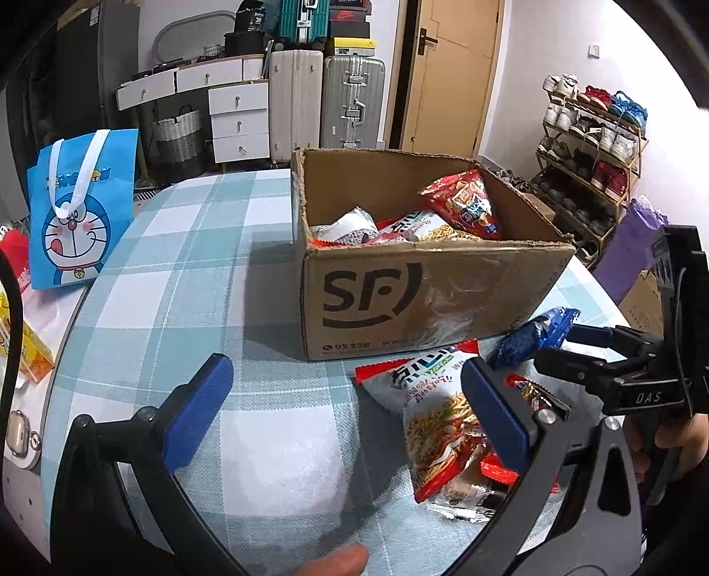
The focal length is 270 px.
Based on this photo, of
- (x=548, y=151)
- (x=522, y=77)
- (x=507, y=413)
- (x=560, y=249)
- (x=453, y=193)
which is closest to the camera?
(x=507, y=413)

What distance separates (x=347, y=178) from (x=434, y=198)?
0.098 meters

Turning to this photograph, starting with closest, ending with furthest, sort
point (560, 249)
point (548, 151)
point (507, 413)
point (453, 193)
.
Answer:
point (507, 413) < point (560, 249) < point (453, 193) < point (548, 151)

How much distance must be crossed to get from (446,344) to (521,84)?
2731 millimetres

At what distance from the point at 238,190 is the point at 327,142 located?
1.472m

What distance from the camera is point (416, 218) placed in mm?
284

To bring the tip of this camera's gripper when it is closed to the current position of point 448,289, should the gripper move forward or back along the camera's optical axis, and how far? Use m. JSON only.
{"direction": "forward", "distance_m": 0.049}

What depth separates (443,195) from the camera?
274mm

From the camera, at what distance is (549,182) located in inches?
58.10

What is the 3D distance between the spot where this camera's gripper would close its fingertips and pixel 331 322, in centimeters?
5.5

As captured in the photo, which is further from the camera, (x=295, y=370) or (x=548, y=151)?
(x=548, y=151)

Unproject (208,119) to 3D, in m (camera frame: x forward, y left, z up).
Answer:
(1.530, 0.990, 1.131)

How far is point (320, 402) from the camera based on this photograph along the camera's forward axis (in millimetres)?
195

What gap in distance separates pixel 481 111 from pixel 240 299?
2.874 m

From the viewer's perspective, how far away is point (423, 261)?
0.157m

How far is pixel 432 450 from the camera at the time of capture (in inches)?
4.61

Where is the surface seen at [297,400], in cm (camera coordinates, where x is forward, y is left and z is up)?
(19.5, 3.8, -9.5)

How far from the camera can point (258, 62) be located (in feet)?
4.144

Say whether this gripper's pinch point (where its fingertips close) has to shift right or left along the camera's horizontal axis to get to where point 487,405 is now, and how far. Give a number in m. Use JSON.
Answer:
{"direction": "right", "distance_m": 0.051}

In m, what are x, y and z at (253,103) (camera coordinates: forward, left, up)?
(1.416, 0.593, 1.113)

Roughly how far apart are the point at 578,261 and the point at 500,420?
499mm

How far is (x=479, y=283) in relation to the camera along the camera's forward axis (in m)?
0.181

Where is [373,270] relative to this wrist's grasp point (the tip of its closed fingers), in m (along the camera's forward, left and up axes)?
(0.026, -0.015, 0.039)

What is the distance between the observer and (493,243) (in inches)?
6.30

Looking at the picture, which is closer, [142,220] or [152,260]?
[152,260]

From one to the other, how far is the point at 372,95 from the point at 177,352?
182.0cm

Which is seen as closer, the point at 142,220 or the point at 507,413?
the point at 507,413
